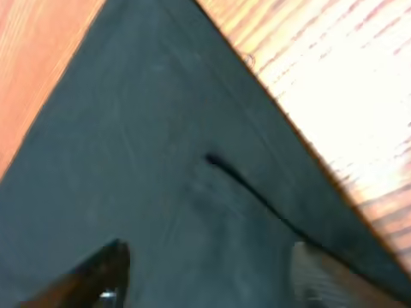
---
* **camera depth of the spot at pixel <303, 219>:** 0.152 metres
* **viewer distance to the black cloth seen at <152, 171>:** 0.214 metres
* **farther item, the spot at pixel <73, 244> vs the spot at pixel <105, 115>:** the spot at pixel <73, 244>
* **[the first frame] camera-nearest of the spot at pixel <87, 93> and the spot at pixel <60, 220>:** the spot at pixel <87, 93>
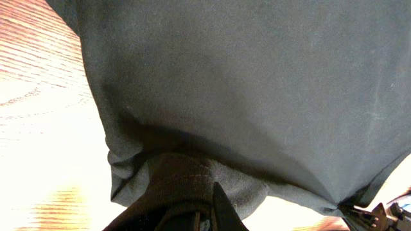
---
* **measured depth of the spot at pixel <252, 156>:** 0.267 metres
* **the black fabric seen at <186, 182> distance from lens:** 0.083 metres
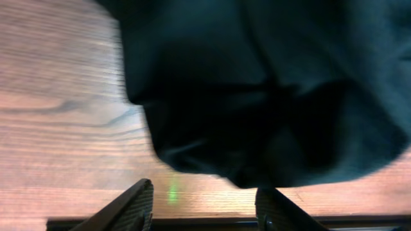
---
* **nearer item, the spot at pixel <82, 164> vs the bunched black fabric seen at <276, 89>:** the bunched black fabric seen at <276, 89>
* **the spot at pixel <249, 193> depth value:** 0.250 metres
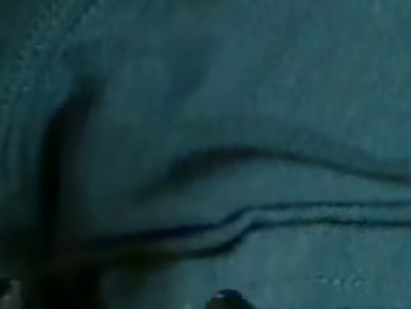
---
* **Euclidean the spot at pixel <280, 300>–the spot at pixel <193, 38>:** 0.062 metres
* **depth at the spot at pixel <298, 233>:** 0.145 metres
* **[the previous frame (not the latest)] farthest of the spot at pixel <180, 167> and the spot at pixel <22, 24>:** the spot at pixel <180, 167>
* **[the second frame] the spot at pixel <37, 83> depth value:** 0.150 metres
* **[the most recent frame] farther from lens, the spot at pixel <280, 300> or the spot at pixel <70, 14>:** the spot at pixel <280, 300>
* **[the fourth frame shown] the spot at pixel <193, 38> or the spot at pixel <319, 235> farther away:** the spot at pixel <319, 235>
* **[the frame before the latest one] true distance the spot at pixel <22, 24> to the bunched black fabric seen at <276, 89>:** 0.135 metres
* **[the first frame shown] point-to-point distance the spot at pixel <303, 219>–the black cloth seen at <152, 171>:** 0.115 metres
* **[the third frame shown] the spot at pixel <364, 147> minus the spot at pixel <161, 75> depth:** 0.054 metres
